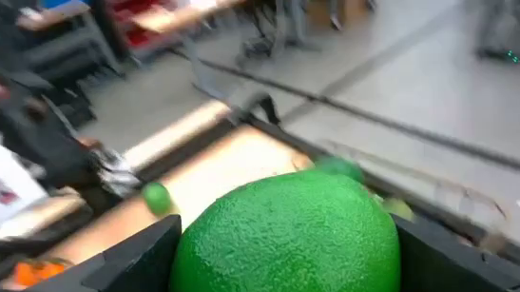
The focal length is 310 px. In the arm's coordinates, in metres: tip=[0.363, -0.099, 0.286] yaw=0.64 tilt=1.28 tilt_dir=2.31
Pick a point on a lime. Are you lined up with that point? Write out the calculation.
Lime: at (286, 257)
Spot straight below the gripper: (277, 225)
Offset right in the image: about 0.005 m
Offset up in the image: about -0.029 m
Image right, in the arm's axes = (cos(yaw), sin(yaw)) = (cos(0.64), sin(0.64)) = (0.802, 0.597)
Image up, in the arm's axes = (-sin(yaw), cos(yaw)) = (-0.597, 0.802)
Move = offset right * image right + offset up * image up = 0.005 * (0.802, 0.597) + (-0.029) * (-0.597, 0.802) = (0.021, -0.020) m
Goal = tip + move = (0.363, -0.099) + (0.021, -0.020) = (0.384, -0.119) m
Distance to move = sqrt(0.021^2 + (-0.020)^2) = 0.029 m
Lined up (within 0.02 m)? 0.029 >= 0.02, so no
